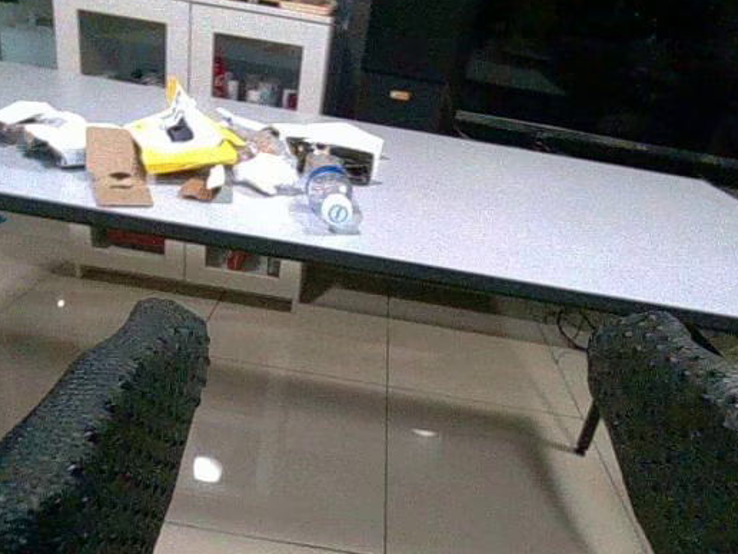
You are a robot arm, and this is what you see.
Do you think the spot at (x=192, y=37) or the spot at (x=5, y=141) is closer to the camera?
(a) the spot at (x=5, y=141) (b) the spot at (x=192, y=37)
(a)
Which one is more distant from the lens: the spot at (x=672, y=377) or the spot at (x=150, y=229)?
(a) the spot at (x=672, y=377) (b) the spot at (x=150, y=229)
(b)
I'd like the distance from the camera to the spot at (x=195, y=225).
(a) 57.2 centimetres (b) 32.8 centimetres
(a)
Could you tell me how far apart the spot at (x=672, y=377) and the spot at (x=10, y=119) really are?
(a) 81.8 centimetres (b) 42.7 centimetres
(a)
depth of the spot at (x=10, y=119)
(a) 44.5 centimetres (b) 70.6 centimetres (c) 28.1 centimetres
(b)
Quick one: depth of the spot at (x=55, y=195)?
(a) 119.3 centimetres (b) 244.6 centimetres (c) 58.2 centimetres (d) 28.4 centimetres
(c)
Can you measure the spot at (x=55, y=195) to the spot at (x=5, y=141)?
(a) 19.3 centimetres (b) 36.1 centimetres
(a)
